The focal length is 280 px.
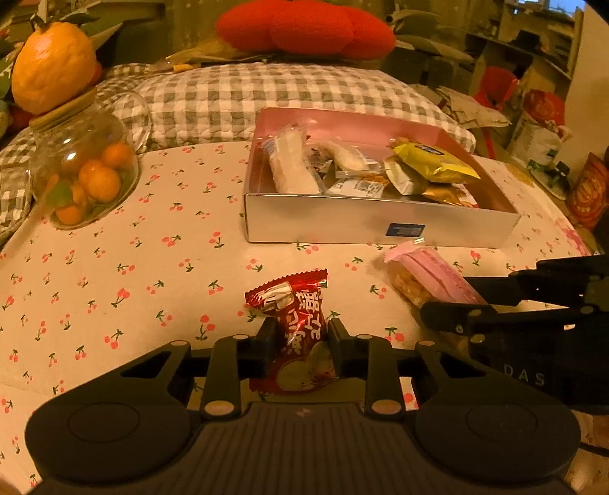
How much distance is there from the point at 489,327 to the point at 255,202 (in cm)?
16.5

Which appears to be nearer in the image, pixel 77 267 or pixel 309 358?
pixel 309 358

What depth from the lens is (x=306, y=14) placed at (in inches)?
13.46

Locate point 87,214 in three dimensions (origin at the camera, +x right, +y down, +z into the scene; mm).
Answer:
(-226, -46, 233)

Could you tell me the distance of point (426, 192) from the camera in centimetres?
24.6

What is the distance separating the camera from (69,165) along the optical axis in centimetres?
20.2

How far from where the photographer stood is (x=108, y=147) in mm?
243

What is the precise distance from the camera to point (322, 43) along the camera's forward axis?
383 millimetres

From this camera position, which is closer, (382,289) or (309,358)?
(309,358)

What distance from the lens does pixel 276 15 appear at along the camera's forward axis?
1.124ft

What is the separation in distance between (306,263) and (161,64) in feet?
1.74

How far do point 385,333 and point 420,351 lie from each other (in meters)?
0.10

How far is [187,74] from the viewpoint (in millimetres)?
366

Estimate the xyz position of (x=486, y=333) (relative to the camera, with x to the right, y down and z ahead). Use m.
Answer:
(0.089, 0.036, 0.112)

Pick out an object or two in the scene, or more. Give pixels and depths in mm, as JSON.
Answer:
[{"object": "cherry-print tablecloth", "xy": [113, 235], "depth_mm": 228}, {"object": "glossy red foil wrapper", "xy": [293, 335], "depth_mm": 139}]

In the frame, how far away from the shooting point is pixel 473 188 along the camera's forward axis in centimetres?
28.5

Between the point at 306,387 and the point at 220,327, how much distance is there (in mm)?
74

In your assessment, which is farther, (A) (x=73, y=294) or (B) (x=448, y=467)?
(A) (x=73, y=294)
